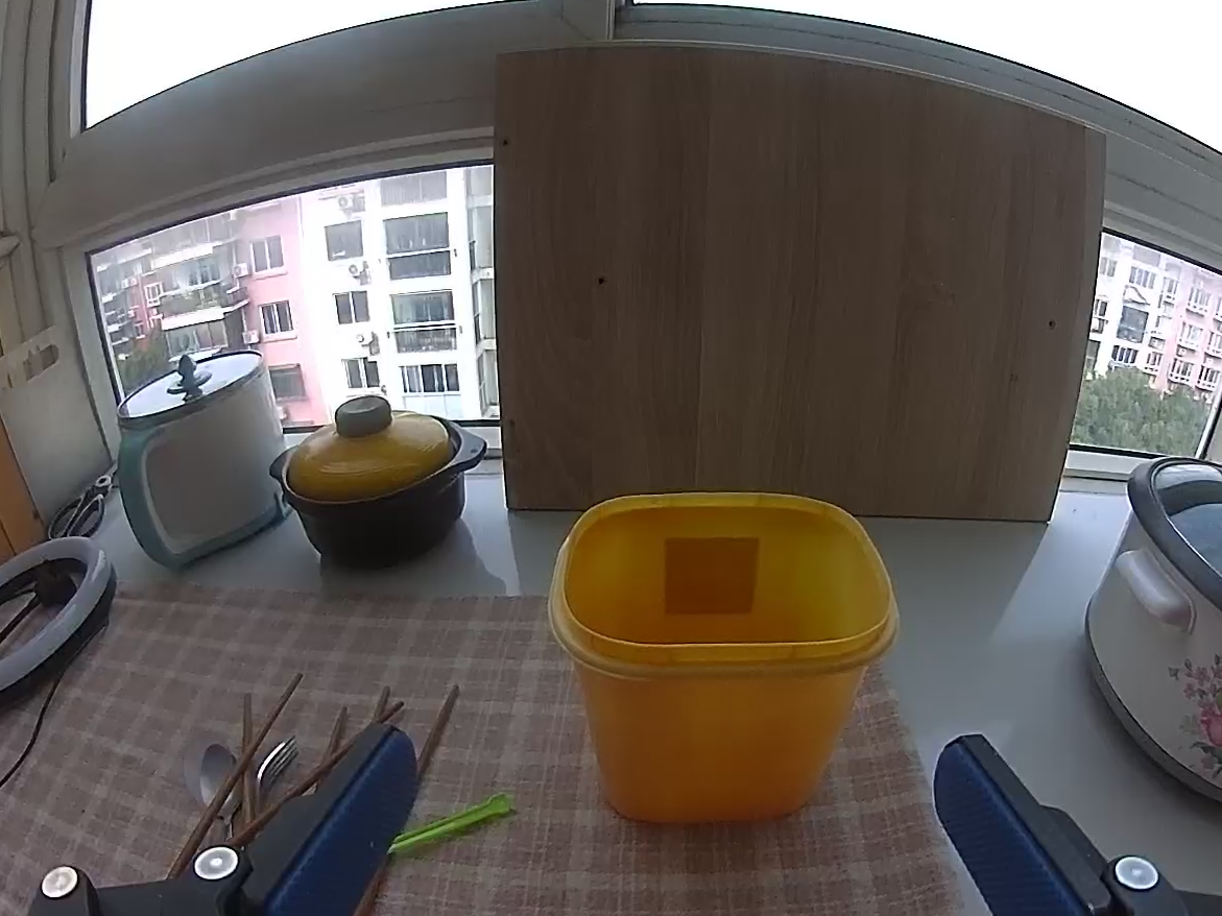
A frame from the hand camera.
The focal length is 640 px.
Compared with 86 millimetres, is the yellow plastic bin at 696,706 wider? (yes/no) yes
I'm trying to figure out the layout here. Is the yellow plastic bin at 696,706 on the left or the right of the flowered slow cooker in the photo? left
